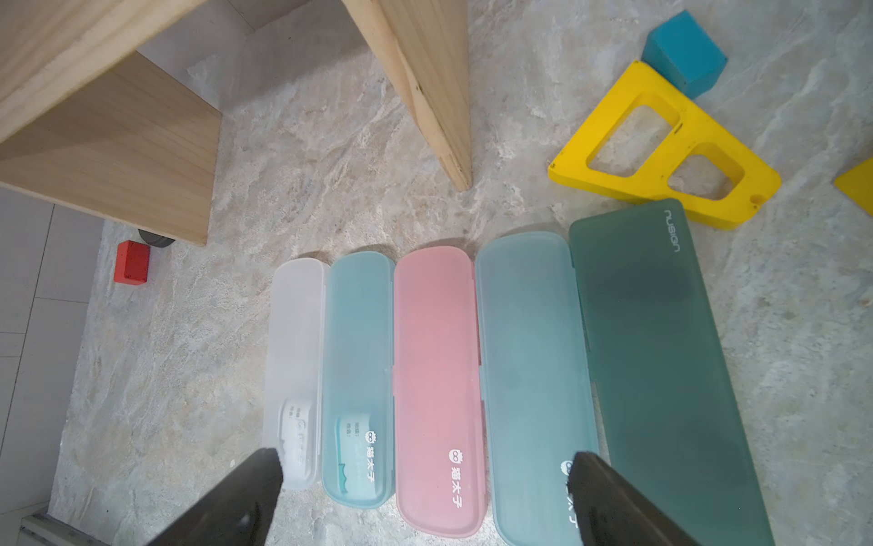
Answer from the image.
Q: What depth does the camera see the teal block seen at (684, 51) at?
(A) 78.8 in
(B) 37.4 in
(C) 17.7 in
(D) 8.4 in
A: (D)
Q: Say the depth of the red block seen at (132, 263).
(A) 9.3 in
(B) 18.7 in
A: (B)
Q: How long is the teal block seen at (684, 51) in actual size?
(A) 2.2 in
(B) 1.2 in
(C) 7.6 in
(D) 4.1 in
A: (A)
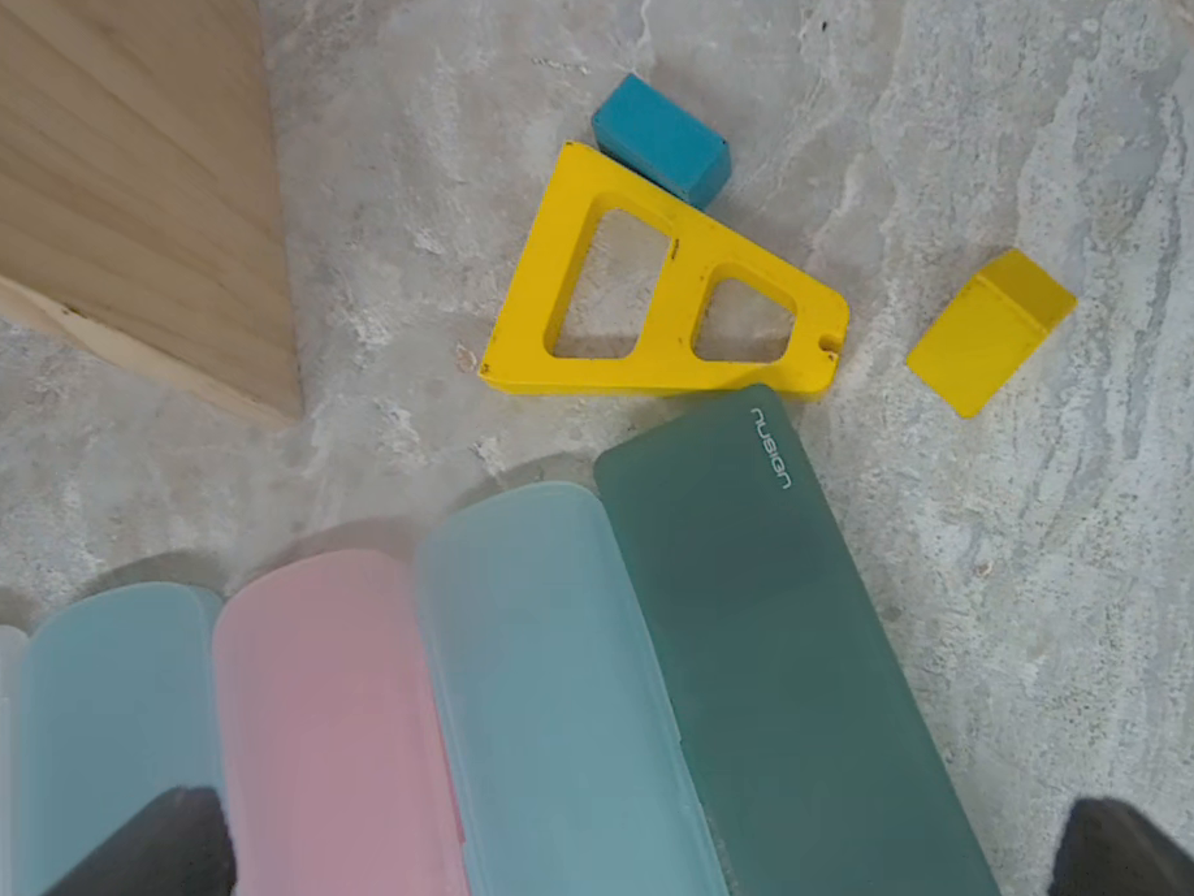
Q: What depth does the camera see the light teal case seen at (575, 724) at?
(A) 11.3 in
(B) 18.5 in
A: (A)
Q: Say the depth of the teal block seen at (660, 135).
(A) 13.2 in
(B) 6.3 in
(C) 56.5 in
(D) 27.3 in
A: (A)
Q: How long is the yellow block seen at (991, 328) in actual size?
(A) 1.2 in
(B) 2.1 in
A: (B)
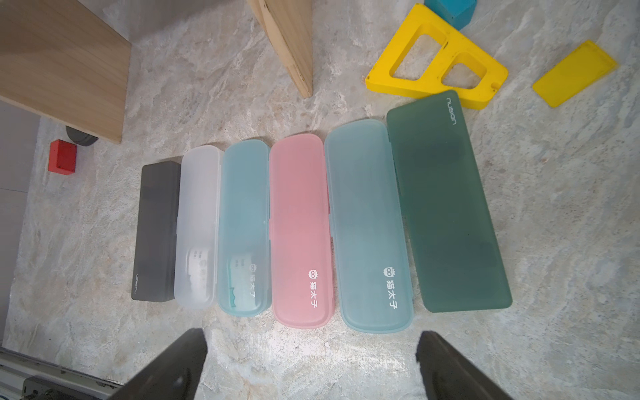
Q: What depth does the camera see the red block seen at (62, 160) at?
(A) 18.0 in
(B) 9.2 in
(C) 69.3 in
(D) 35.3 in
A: (A)
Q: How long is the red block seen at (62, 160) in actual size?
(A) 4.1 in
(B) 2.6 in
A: (B)
